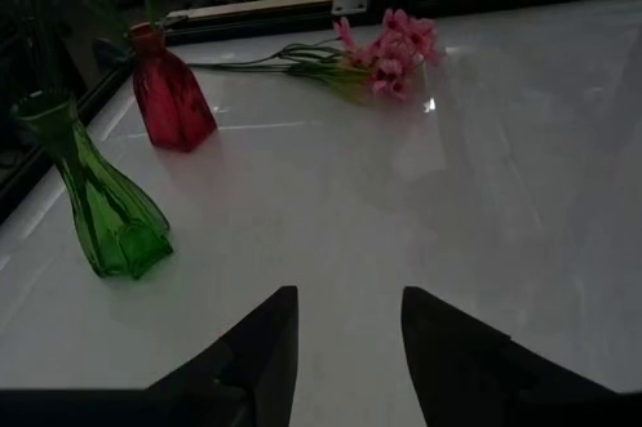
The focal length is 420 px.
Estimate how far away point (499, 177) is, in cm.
33.3
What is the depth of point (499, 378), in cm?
6.2
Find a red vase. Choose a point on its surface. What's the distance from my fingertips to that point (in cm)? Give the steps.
Where the fingertips would meet: pixel (355, 309), depth ≈ 11.0 cm
Red vase: pixel (180, 123), depth ≈ 39.8 cm
Forward = object depth - fingertip depth = 39.8 - 11.0 = 28.8 cm
Right of the fingertips ≈ -14.1 cm
Down from the fingertips ≈ -12.7 cm
Straight-line distance = √(forward² + right² + down²) = √(28.8² + (-14.1)² + (-12.7)²) = 34.5 cm
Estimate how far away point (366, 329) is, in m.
0.253
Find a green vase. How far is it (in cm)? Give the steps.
Position in the image: (123, 226)
Edge pixels: (52, 90), (143, 273)
Apparent size = √((143 - 52)² + (273 - 90)²) = 204 px
True size ≈ 13.1 cm
Depth = focal length · true size / apparent size = 420 · 13.1 / 204 = 27.0 cm
